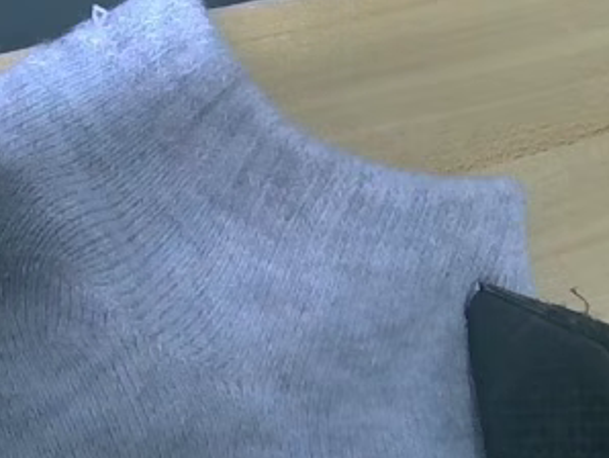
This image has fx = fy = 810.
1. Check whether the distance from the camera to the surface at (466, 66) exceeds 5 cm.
yep
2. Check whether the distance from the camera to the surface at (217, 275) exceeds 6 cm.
yep
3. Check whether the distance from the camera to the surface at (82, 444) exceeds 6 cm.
yep
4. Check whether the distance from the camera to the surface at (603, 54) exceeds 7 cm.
yep
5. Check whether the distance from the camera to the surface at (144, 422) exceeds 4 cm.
yep
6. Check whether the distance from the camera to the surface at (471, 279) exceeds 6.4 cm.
yep
